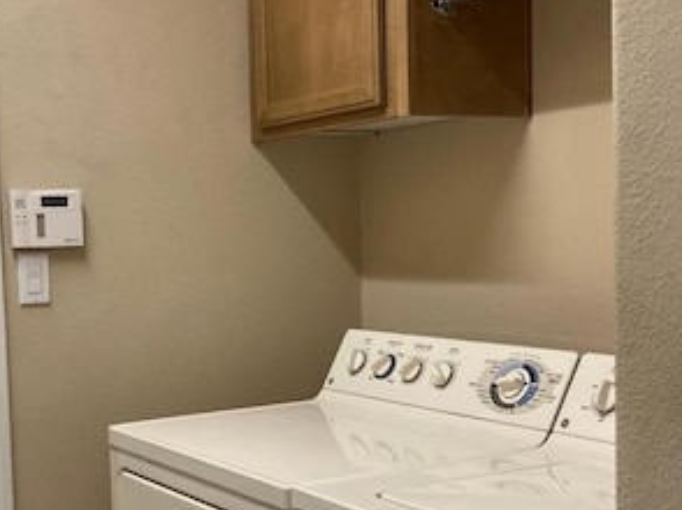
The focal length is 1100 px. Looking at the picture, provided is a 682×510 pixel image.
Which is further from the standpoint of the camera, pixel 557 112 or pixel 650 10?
pixel 557 112

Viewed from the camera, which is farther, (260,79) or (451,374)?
(260,79)

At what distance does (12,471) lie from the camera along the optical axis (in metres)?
2.28

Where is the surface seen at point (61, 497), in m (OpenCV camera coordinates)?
(-0.62, 0.54, 2.36)

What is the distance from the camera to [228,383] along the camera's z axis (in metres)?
2.59

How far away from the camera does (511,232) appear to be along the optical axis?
2.35 meters

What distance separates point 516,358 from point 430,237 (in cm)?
57

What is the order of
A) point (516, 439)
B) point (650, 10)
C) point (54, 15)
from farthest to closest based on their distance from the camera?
point (54, 15), point (516, 439), point (650, 10)

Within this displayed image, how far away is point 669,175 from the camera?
0.85m

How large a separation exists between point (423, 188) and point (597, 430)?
0.90 m

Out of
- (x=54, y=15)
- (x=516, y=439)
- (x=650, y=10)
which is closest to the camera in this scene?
(x=650, y=10)

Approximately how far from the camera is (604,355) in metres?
1.91

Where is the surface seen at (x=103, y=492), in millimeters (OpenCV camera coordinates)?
(-536, 537, 2415)

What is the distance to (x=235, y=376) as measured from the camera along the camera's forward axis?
260 cm

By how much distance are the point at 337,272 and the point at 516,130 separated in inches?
25.2

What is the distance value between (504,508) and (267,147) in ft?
4.49

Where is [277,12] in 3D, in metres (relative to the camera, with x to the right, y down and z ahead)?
(-0.15, -0.54, 2.49)

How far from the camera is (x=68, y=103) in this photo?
236 cm

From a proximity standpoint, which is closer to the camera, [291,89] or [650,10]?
[650,10]

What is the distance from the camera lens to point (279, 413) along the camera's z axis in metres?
2.30

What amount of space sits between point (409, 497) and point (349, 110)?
968 mm

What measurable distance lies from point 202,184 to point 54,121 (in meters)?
0.39

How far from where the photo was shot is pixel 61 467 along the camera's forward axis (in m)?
2.36
